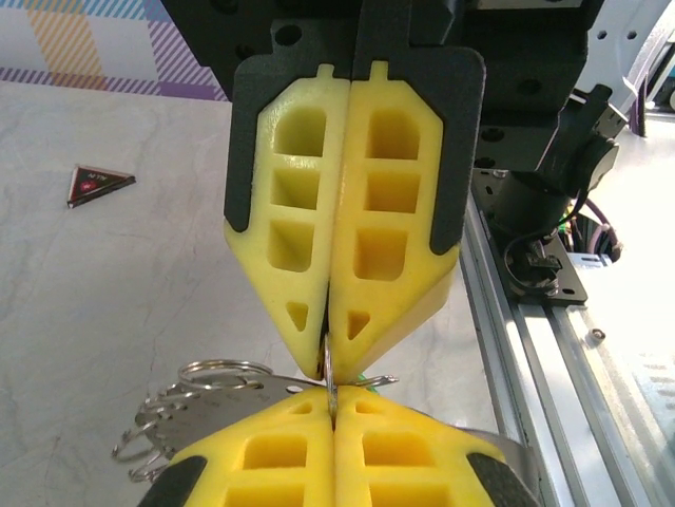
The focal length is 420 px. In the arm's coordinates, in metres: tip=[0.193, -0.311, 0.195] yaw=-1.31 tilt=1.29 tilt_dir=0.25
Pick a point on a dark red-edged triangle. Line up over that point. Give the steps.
Dark red-edged triangle: at (92, 182)
Where the gripper would land: (335, 411)
Gap right in the picture ≈ -0.239 m
Gap up in the picture ≈ 0.321 m
Picture right, in the arm's axes = (cos(yaw), sin(yaw)) = (cos(-1.31), sin(-1.31)) = (0.258, -0.966)
Picture up, in the arm's axes = (-sin(yaw), cos(yaw)) = (0.966, 0.258)
Move = gap right × picture right + gap up × picture up = -0.239 × (0.258, -0.966) + 0.321 × (0.966, 0.258) = (0.248, 0.314) m
New position = tip + move = (0.193, -0.311) + (0.248, 0.314) = (0.441, 0.003) m
Length of the move = √(0.248² + 0.314²) = 0.400 m
Already lined up (within 0.02 m)? 0.400 ≥ 0.02, so no
